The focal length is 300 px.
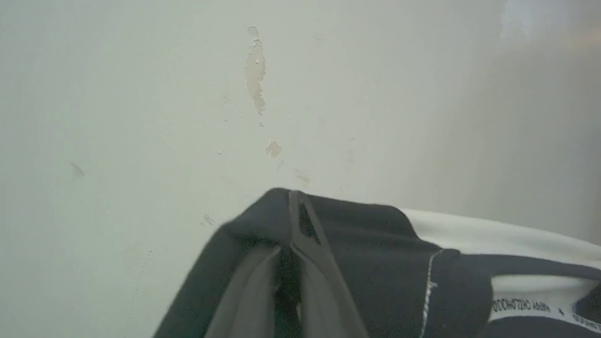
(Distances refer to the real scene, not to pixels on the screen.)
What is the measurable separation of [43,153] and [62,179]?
0.03 metres

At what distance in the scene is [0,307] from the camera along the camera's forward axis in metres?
0.24

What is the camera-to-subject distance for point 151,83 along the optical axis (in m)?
0.27

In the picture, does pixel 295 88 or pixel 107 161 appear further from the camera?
pixel 295 88

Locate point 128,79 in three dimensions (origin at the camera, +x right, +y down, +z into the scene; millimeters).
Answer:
(-153, -80, 260)

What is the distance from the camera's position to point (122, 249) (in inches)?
10.62

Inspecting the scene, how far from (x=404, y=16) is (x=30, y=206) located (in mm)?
448

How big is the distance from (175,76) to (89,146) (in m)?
0.10

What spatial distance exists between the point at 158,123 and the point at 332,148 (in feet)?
0.58

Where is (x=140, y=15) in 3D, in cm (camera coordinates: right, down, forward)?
(-14.4, -13.8, 25.9)

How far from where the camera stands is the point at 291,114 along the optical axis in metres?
0.31

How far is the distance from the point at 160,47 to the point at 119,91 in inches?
2.15

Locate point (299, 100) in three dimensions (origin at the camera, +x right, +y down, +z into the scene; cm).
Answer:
(-0.1, -7.2, 31.8)

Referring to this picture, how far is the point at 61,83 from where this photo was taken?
0.24 metres

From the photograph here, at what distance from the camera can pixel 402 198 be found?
361mm

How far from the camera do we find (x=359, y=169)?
1.132 ft

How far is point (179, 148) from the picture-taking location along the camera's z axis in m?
0.28

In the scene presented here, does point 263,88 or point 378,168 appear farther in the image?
point 378,168

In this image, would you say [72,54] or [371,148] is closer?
[72,54]

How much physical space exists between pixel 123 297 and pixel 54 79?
0.20m

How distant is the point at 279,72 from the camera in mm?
309
